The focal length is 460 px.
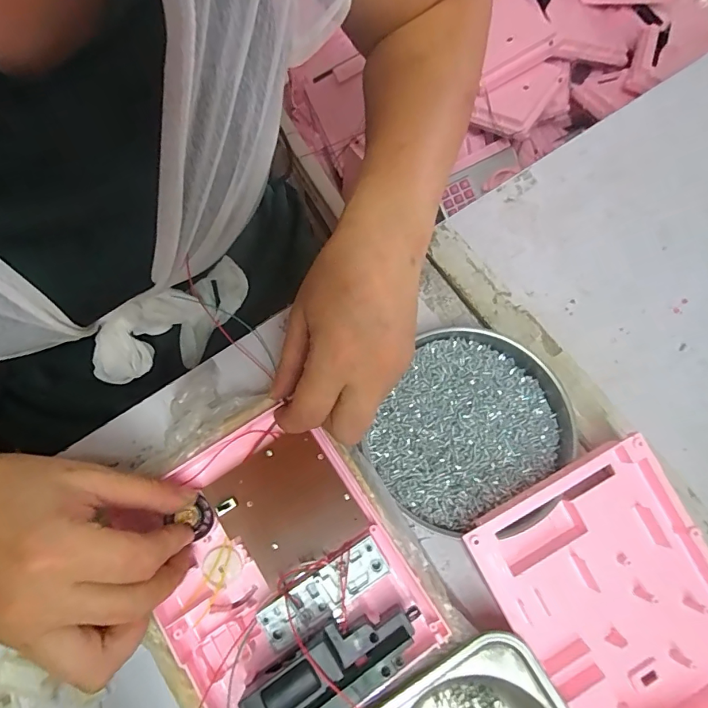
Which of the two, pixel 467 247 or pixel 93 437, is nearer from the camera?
pixel 93 437

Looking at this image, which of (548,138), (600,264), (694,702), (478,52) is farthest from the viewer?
(548,138)

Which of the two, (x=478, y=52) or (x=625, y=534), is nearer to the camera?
(x=625, y=534)

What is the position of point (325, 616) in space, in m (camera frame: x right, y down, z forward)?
(-0.017, 0.147, 0.251)

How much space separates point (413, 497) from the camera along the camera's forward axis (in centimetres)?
29.7

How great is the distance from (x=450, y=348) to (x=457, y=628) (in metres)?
0.175

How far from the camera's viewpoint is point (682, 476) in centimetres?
31.6

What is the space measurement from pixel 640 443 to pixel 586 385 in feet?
0.190

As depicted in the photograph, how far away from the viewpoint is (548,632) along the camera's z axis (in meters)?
0.270

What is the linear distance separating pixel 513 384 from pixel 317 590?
7.31 inches

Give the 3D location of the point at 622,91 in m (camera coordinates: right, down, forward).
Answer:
(0.360, -0.354, 0.654)

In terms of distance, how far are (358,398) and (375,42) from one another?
279 millimetres

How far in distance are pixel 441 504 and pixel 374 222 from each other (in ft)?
0.592

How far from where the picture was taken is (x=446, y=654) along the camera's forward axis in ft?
0.824

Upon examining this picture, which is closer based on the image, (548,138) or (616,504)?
(616,504)

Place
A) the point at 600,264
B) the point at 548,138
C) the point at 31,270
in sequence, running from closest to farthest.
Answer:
the point at 31,270 < the point at 600,264 < the point at 548,138

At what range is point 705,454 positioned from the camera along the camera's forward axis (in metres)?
0.320

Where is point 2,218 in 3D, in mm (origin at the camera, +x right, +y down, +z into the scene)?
(-160, -61, 199)

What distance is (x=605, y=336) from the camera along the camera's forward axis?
0.348 meters

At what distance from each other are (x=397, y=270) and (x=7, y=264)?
0.641ft

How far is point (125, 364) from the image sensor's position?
0.331 metres

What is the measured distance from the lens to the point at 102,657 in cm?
19.8

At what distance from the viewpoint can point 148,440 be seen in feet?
1.023
